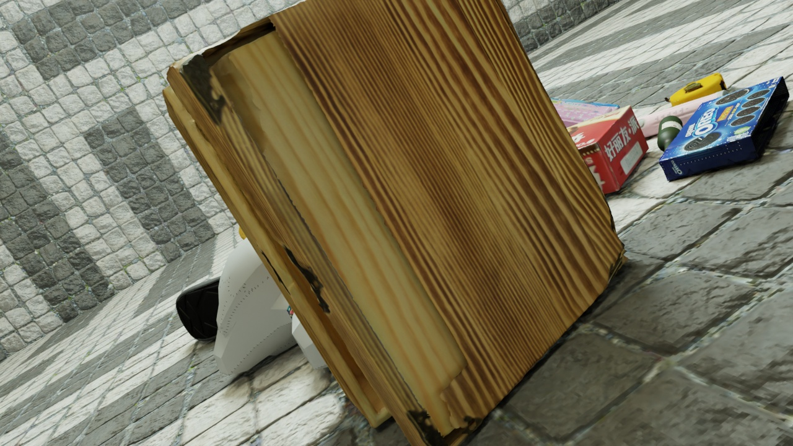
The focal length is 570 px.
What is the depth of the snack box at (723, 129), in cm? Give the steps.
Opposite edges: (664, 150), (782, 113)
Real span ≈ 12.2 cm
Span in the image = √((782 − 664)² + (150 − 113)²) = 124 px
Distance = focal length × real span / span in the image = 570 × 12.2 / 124 = 56.1 cm
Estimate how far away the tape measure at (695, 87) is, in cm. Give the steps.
Opposite edges: (664, 99), (723, 80)
Real span ≈ 7.7 cm
Span in the image = √((723 − 664)² + (99 − 80)²) = 62 px
Distance = focal length × real span / span in the image = 570 × 7.7 / 62 = 70.8 cm
